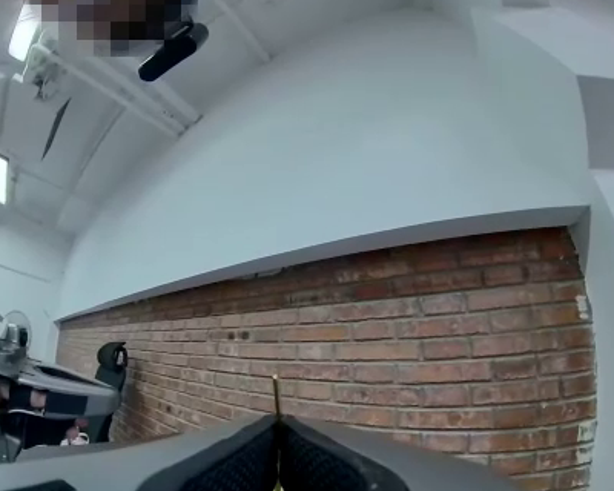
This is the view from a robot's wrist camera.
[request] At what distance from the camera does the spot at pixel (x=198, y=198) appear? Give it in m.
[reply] 1.064 m
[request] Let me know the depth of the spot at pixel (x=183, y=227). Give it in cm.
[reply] 102.5 cm
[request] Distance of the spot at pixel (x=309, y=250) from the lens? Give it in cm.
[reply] 67.4 cm
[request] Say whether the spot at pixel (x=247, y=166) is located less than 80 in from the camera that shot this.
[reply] Yes
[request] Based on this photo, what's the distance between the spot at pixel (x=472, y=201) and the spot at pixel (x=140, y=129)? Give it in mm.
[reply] 2622 mm
